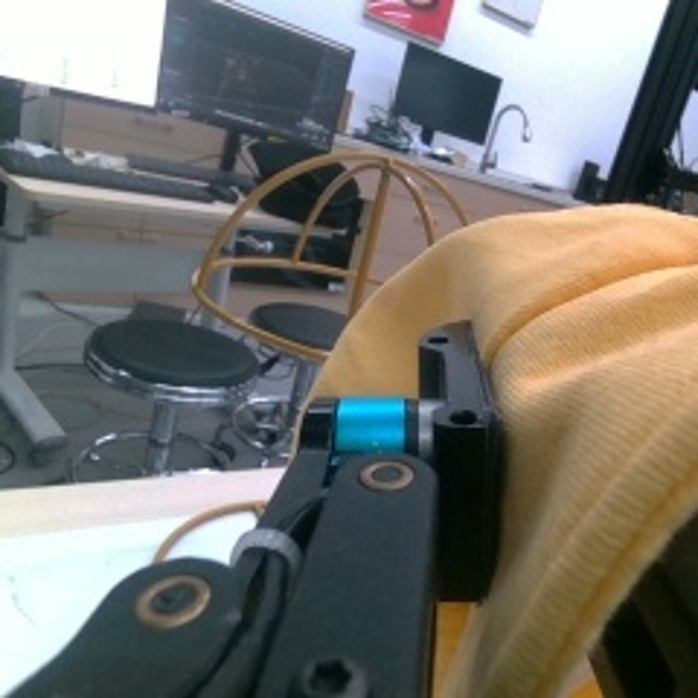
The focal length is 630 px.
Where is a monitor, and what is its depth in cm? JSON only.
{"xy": [446, 94], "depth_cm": 332.1}
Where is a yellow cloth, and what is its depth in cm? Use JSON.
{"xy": [597, 321], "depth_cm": 9.6}
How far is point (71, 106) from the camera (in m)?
2.126
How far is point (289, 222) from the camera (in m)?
1.615
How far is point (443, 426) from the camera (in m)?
0.085
